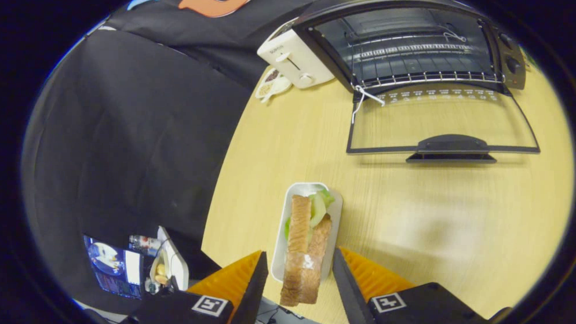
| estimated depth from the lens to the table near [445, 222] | 14.5 cm |
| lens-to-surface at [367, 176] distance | 23.7 cm |
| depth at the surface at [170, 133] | 65.1 cm |
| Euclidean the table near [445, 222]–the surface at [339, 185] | 16.1 cm |
